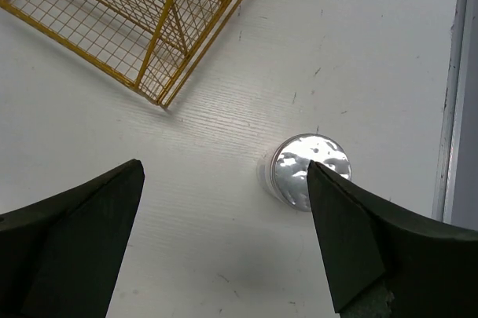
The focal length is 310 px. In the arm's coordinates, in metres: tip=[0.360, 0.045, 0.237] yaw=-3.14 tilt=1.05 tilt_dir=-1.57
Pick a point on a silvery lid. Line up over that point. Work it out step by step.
Silvery lid: at (299, 149)
Going straight down, the gripper lands at: (231, 177)
Offset right in the image: about 0.051 m
Offset up in the image: about 0.018 m
Image right, in the arm's axes = (cos(yaw), sin(yaw)) = (cos(-3.14), sin(-3.14)) = (-1.000, -0.002)
Image up, in the arm's axes = (-sin(yaw), cos(yaw)) = (0.002, -1.000)
Move = offset right * image right + offset up * image up = 0.051 * (-1.000, -0.002) + 0.018 * (0.002, -1.000) = (-0.051, -0.018) m
Target = tip + move = (0.360, 0.045) + (-0.051, -0.018) = (0.309, 0.027) m
Distance to move = sqrt((-0.051)^2 + (-0.018)^2) = 0.054 m
Lined up already (within 0.02 m)? 0.054 >= 0.02, so no
